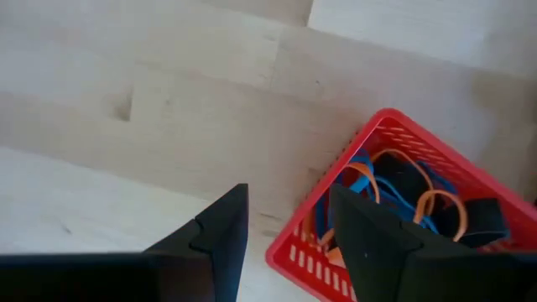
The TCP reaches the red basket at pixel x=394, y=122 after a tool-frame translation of 5.5 centimeters to the right, 2.0 centimeters up and 4.1 centimeters forward.
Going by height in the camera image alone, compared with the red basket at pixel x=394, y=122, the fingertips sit lower.
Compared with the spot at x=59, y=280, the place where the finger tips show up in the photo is higher.
